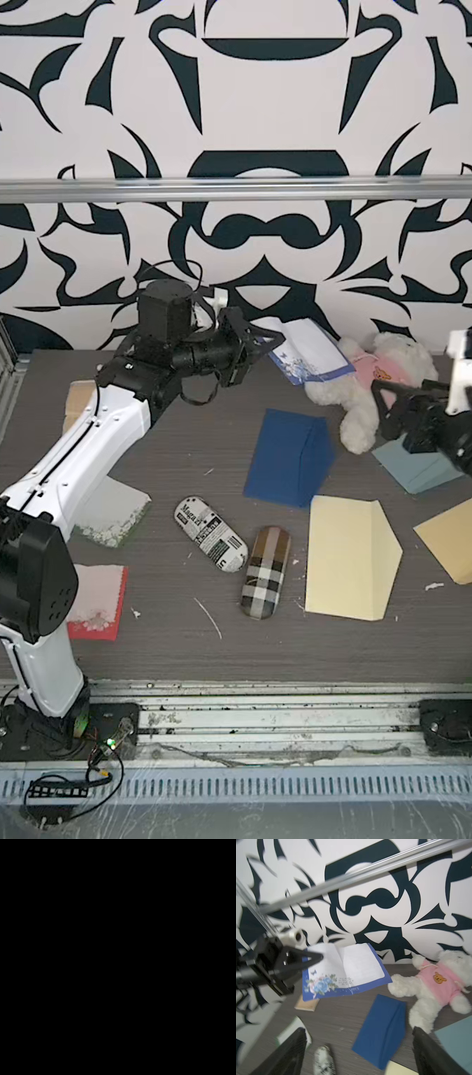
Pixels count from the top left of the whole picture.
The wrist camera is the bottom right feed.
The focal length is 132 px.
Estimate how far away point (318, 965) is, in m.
0.252
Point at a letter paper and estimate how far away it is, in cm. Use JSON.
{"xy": [343, 970], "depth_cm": 26.9}
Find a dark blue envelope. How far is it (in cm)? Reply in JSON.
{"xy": [381, 1033], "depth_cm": 45.2}
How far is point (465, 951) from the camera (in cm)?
54.5
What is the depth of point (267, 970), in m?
0.221
